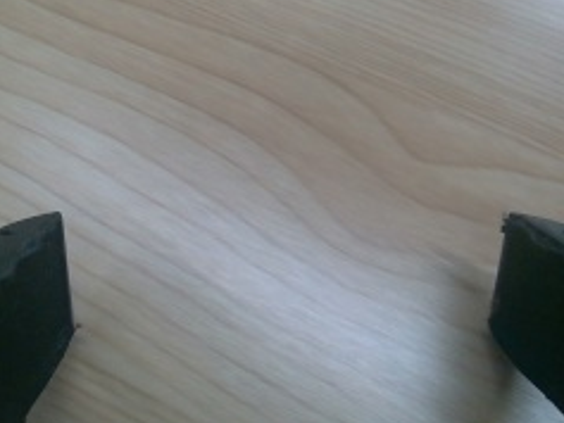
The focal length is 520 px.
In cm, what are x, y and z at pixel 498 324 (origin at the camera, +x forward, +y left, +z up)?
(10.5, -4.2, -2.2)

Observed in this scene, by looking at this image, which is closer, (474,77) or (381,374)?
(381,374)

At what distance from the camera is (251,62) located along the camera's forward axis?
0.436ft

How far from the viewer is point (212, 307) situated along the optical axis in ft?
0.35

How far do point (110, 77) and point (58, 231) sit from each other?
59mm

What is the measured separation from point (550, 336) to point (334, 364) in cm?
3.9

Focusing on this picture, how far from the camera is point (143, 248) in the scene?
0.11 metres

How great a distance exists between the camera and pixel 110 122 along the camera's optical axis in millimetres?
123

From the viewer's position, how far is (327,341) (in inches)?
4.13

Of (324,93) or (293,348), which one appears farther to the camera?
(324,93)

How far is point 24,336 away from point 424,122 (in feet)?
0.33

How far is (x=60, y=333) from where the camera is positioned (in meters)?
0.09

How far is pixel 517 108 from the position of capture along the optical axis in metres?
0.13

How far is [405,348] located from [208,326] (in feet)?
0.13

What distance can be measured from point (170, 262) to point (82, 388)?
0.03m

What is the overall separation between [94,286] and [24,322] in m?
0.04

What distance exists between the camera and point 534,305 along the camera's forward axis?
0.08 metres

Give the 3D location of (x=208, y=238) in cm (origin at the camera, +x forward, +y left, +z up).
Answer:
(11.2, 1.6, -0.6)

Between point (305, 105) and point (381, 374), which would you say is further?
point (305, 105)

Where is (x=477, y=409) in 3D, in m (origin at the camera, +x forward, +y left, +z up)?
(0.102, -0.037, -0.038)

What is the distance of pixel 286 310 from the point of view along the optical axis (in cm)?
10.7
